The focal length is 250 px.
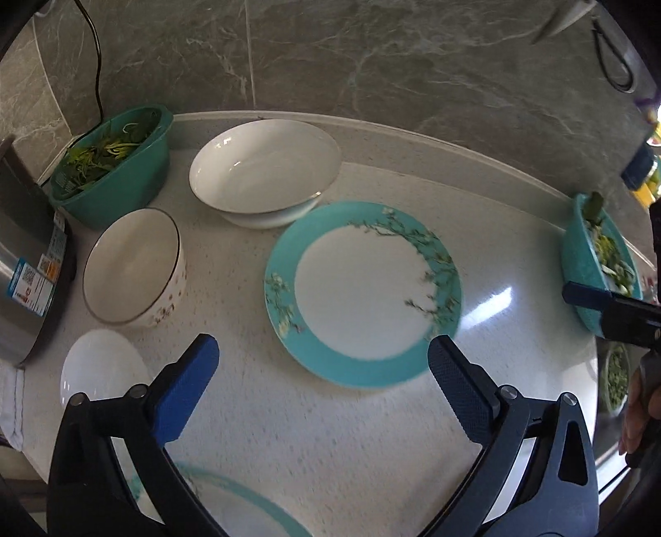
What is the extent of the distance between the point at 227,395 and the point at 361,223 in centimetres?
22.9

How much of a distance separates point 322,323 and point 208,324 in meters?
0.11

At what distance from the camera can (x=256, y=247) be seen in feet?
0.87

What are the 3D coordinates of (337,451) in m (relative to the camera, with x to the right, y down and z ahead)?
(0.009, 0.154, 0.179)

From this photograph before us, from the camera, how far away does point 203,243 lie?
0.26m

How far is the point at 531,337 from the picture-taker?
23.7 cm

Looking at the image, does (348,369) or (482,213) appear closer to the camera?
(348,369)

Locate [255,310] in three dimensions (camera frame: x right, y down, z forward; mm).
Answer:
(-69, 37, 233)

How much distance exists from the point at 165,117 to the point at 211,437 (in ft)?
1.29

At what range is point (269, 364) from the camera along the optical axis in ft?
0.69

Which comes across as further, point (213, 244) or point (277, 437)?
point (213, 244)

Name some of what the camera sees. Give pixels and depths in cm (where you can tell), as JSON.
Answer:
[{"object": "teal-rimmed plate", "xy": [364, 293], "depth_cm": 25.0}, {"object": "pale counter", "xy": [289, 434], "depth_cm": 18.4}, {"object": "steel pot", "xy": [25, 264]}, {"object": "small flowered bowl", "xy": [134, 273], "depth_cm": 23.8}, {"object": "small white dish", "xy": [99, 368]}]

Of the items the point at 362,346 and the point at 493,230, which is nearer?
the point at 362,346

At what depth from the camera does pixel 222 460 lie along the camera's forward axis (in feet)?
0.54

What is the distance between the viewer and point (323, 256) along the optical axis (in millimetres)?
267

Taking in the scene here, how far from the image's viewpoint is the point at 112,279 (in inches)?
9.10

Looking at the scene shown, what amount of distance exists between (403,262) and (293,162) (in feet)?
0.63

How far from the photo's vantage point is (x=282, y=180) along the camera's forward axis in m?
0.31
